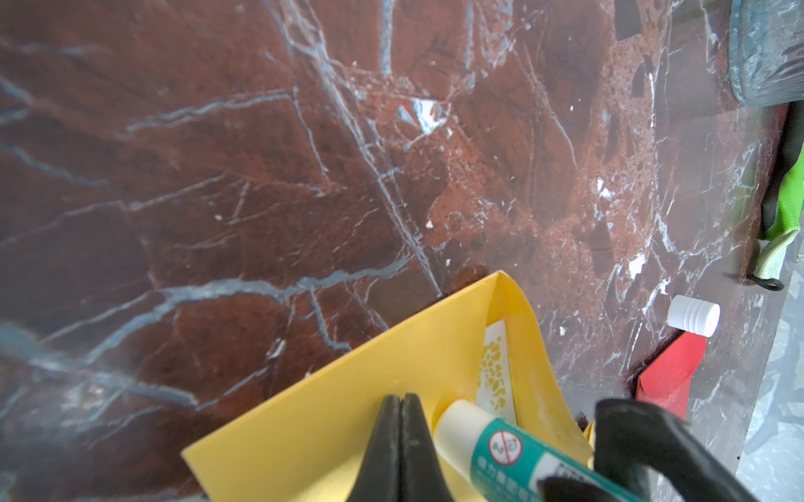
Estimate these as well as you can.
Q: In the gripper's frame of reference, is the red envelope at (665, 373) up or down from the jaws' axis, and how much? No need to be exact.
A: The TCP, moving up or down in the gripper's own frame to center on the red envelope at (665, 373), needs to go 9 cm down.
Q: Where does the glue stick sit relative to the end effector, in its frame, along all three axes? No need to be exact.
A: Move 3 cm right, 0 cm down and 1 cm back.
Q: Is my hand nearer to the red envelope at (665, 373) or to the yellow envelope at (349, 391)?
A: The yellow envelope is closer.
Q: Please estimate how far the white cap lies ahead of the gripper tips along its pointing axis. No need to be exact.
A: The white cap is 10 cm ahead.
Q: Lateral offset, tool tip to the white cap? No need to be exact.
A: About 21 cm right, I think.
